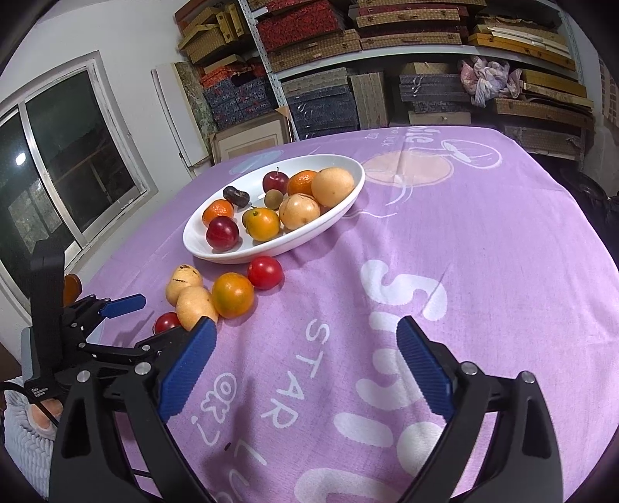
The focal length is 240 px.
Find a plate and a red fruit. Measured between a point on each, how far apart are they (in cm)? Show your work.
Plate: pixel (250, 252), depth ~ 21.2 cm
Red fruit: pixel (265, 273), depth ~ 20.8 cm
Gap in the image plane ~ 2.4 cm
Depth gap = 21.2 - 20.8 = 0.4 cm
Straight-line distance = sqrt(gap in the image plane**2 + depth gap**2) = sqrt(2.4**2 + 0.4**2) = 2.4 cm
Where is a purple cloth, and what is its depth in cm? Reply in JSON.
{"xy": [459, 235], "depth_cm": 20.1}
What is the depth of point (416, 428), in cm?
9.6
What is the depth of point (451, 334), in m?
0.135
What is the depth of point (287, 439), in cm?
11.4
